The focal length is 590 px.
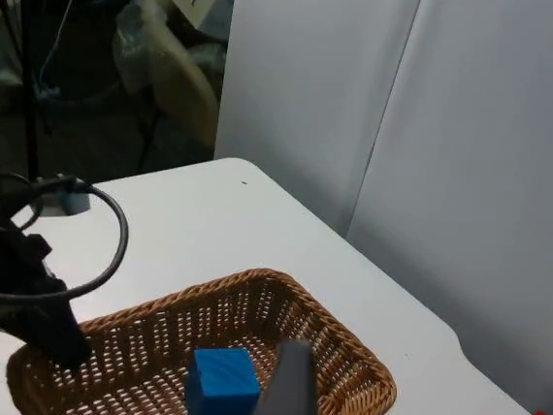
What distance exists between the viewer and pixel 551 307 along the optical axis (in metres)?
0.71

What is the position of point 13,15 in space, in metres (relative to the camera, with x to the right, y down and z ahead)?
(-1.006, -0.736, 2.277)

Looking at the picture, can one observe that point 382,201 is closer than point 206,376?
No

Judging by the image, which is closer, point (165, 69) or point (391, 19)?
point (391, 19)

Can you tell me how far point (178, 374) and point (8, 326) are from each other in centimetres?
21.0

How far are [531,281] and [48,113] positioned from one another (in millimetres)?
2427

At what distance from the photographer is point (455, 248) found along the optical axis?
31.94 inches

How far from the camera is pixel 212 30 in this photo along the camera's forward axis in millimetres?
2049

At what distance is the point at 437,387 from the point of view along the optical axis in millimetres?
697

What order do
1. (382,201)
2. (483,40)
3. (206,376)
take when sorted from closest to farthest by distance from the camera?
(206,376)
(483,40)
(382,201)

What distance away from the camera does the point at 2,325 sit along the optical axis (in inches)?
17.04

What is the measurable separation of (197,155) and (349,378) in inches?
70.90

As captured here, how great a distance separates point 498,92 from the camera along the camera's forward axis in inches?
28.27

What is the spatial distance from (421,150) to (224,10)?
1.38 metres

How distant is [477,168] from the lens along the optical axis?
760mm

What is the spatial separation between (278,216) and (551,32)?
452 mm

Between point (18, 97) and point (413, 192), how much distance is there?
220.4 cm

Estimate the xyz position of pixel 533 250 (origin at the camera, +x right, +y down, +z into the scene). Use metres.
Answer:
(0.307, 0.052, 0.720)

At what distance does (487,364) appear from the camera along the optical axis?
31.54 inches

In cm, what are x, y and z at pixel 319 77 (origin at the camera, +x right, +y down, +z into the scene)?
(6.9, -20.9, 95.8)

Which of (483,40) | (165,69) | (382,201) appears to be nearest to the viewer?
(483,40)

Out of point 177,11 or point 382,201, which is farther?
point 177,11

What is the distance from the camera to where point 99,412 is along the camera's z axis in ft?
1.77
